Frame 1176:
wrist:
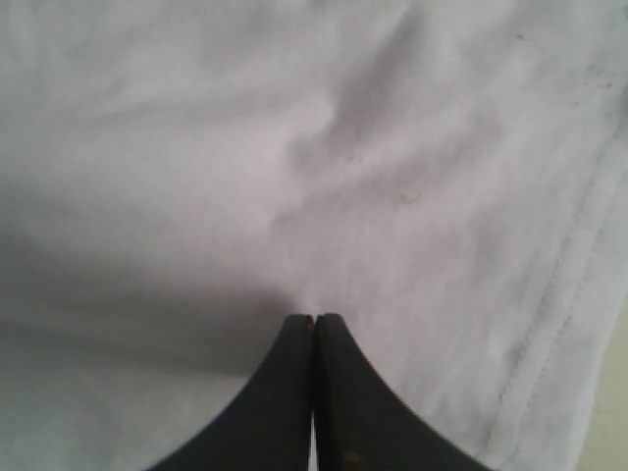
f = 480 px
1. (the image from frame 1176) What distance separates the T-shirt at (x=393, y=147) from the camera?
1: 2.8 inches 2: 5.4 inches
2
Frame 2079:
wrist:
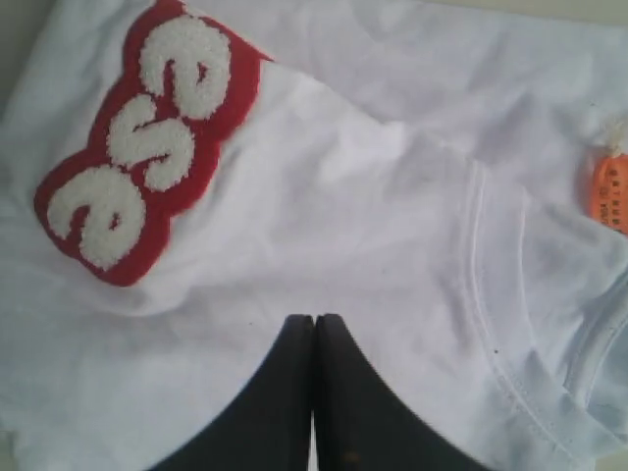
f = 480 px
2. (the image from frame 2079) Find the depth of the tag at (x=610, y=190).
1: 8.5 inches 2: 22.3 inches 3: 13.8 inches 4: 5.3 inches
1
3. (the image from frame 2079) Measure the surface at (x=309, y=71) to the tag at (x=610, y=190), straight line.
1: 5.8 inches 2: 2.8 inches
1
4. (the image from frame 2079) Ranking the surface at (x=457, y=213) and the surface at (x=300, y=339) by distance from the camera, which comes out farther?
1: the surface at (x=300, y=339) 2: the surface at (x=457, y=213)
2
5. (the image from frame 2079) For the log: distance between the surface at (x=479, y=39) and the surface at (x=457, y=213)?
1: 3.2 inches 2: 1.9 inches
1
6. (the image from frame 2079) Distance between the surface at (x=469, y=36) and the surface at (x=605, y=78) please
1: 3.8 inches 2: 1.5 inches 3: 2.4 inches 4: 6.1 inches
3
